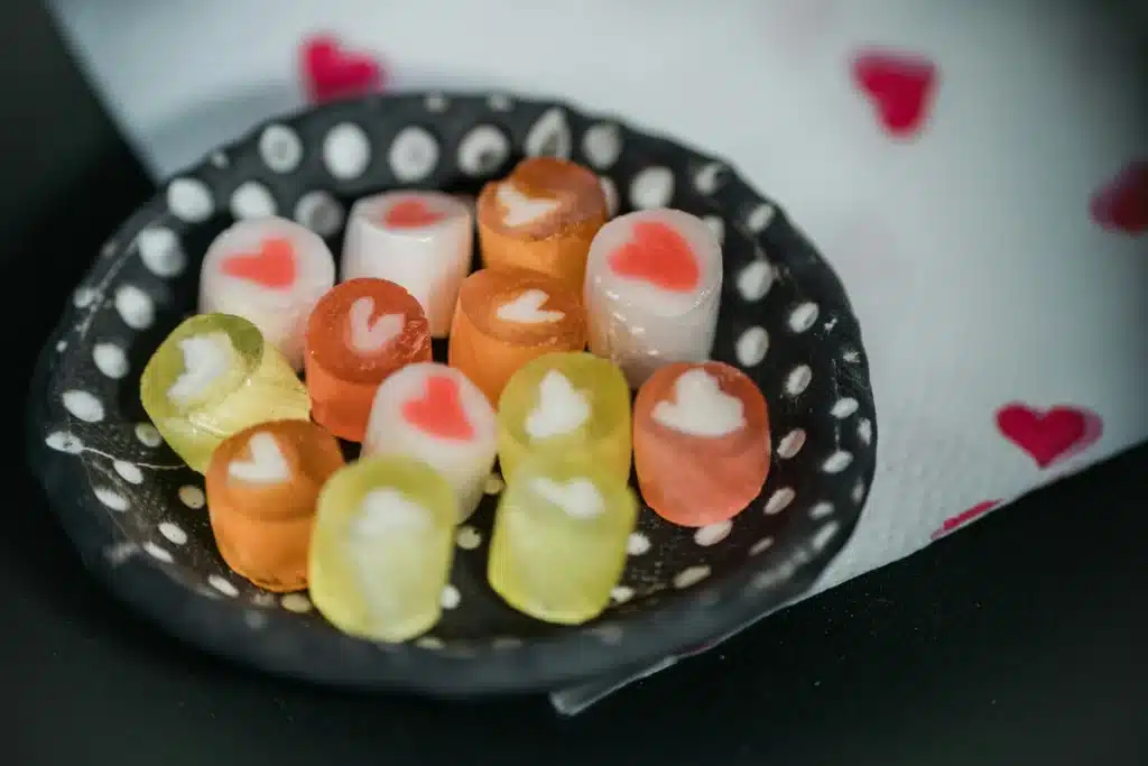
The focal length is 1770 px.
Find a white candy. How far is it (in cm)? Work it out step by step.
Location: (654, 291)
Edges: (635, 387), (667, 210)
Span in pixels = √((667 − 635)² + (387 − 210)²) = 180 px
True span ≈ 1.8 cm
Distance = focal length × true span ÷ span in pixels = 1770 × 1.8 ÷ 180 = 17.7 cm
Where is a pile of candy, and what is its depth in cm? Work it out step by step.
Location: (457, 400)
Edges: (158, 428), (742, 374)
Span in pixels = √((742 − 158)² + (428 − 374)²) = 586 px
True span ≈ 5.7 cm
Distance = focal length × true span ÷ span in pixels = 1770 × 5.7 ÷ 586 = 17.2 cm
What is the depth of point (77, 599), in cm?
17.0
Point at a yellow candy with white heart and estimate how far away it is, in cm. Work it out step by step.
Location: (218, 385)
Edges: (141, 402), (292, 369)
Span in pixels = √((292 − 141)² + (402 − 369)²) = 155 px
True span ≈ 1.5 cm
Distance = focal length × true span ÷ span in pixels = 1770 × 1.5 ÷ 155 = 17.1 cm
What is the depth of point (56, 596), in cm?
17.0
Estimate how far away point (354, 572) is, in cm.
15.7
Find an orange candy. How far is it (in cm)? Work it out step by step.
Location: (269, 498)
Edges: (255, 583), (285, 421)
Span in pixels = √((285 − 255)² + (583 − 421)²) = 165 px
True span ≈ 1.5 cm
Distance = focal length × true span ÷ span in pixels = 1770 × 1.5 ÷ 165 = 16.1 cm
